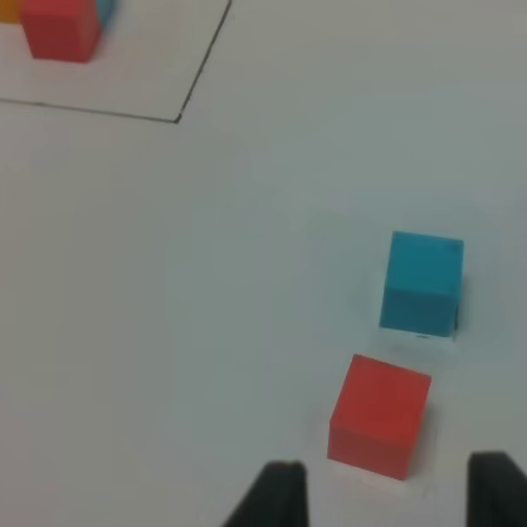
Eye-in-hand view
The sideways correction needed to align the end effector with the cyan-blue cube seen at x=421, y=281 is 4 centimeters to the right.
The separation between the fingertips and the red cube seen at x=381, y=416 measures 24 centimeters.
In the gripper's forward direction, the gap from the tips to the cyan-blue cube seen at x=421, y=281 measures 28 centimeters.
